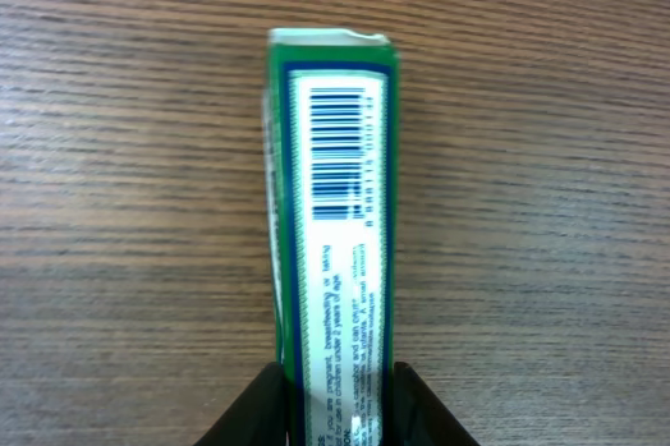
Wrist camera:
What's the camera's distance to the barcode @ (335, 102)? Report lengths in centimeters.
7.1 cm

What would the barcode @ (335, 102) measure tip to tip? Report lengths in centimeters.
2.3 cm

